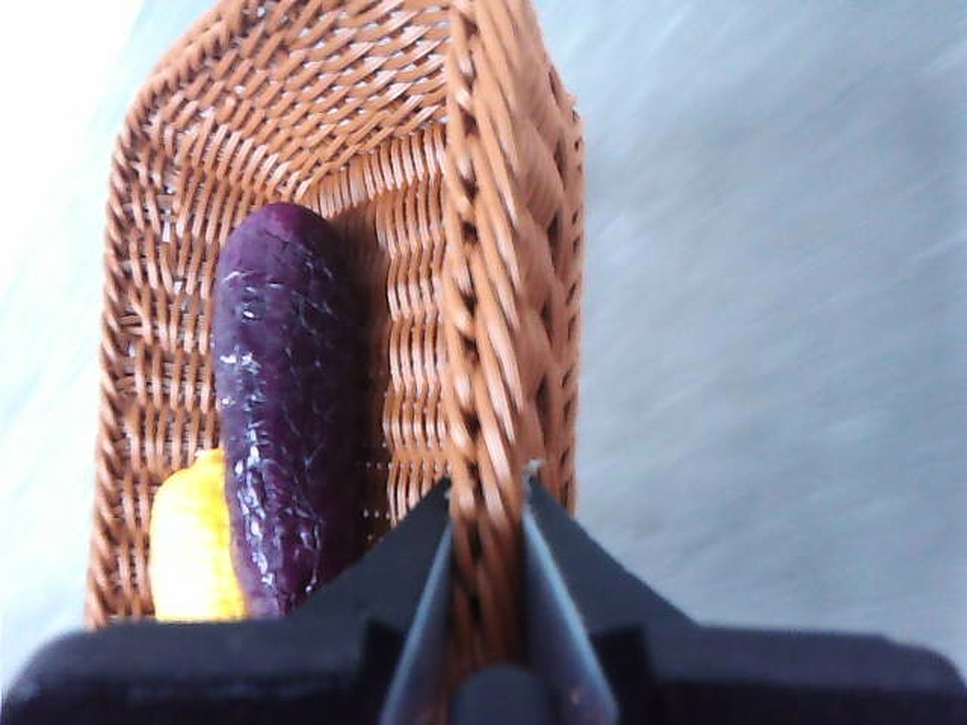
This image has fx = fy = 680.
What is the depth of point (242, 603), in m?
0.195
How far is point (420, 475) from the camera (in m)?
0.199
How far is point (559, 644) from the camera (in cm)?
9.3
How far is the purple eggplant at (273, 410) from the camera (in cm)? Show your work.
Physical size: about 4.5 cm
Opposite edges: (218, 410), (369, 410)
Apparent size = 369 - 218 = 151 px
Depth = focal length * physical size / apparent size = 680 * 4.5 / 151 = 20.3 cm
